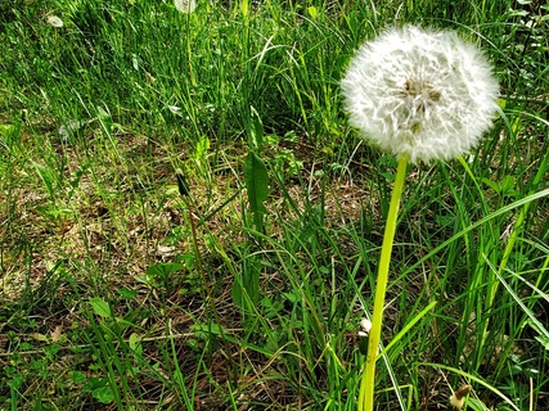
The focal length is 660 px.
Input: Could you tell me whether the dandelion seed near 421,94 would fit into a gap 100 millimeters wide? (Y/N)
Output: Y
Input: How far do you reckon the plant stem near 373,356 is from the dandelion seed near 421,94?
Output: approx 87 millimeters
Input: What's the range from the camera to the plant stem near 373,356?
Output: Around 197 millimeters.
